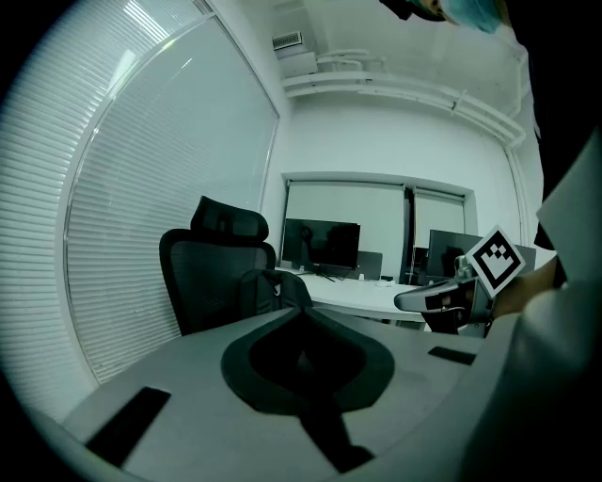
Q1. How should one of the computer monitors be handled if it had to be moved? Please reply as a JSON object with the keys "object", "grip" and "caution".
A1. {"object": "computer monitor", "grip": "hold it by the stand or the outer frame with firm support from below", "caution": "unplug the cables first and avoid pressing on the screen"}

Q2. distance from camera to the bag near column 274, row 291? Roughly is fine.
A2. About 0.6 metres.

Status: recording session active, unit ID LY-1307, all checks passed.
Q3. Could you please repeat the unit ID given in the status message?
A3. The unit ID is LY-1307.

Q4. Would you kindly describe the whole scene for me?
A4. This is a fisheye view of a white-walled office with computer monitors on a pale desk, a dark high-backed chair and a large glass panel with blinds on the left. On the right, a hand-held device carries a square black-and-white marker. White pipes run along the upper part of the room.

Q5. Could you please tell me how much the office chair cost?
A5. I'm afraid the photo doesn't show what the chair cost, so I can't tell.

